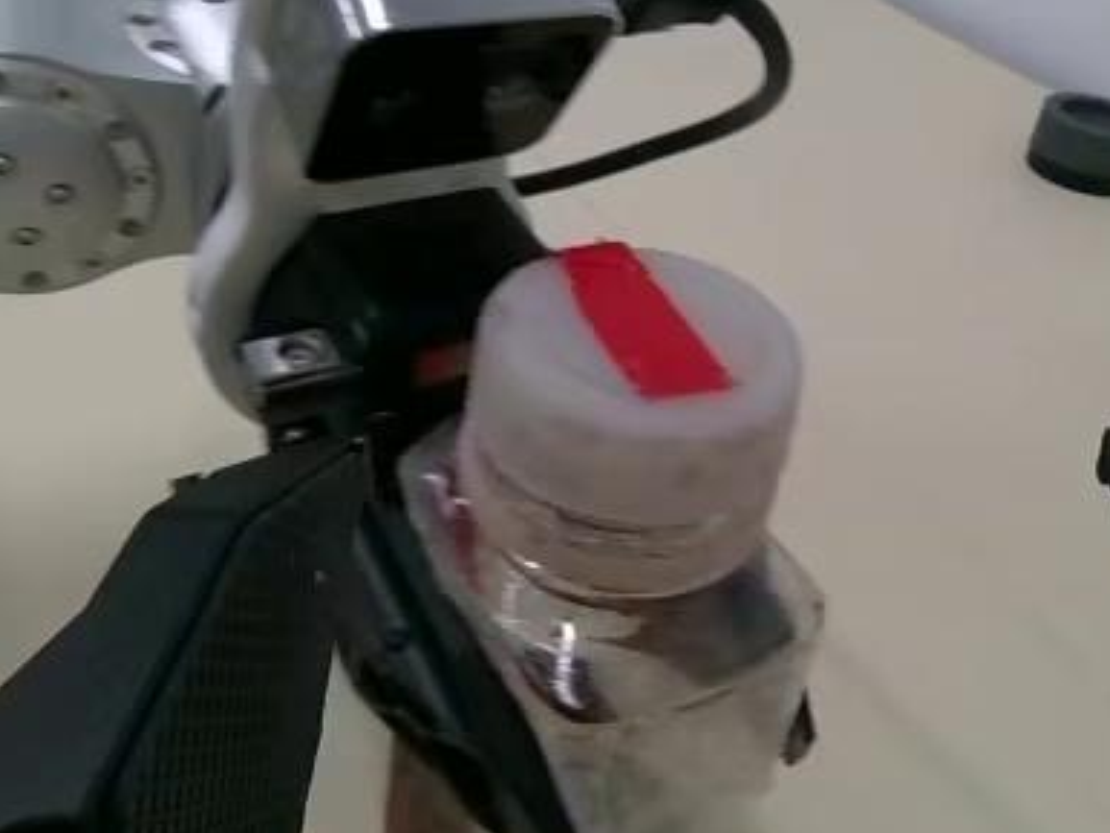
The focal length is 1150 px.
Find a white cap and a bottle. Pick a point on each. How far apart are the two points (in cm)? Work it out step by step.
White cap: pixel (676, 471), depth ≈ 13.0 cm
Bottle: pixel (598, 494), depth ≈ 13.2 cm
Offset across the image ≈ 0.9 cm
Depth offset = 13.2 − 13.0 = 0.2 cm
Straight-line distance = √(offset across the image² + depth offset²) = √(0.9² + 0.2²) = 0.9 cm
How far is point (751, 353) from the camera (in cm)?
13.9
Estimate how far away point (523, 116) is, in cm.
18.6
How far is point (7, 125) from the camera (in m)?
0.212
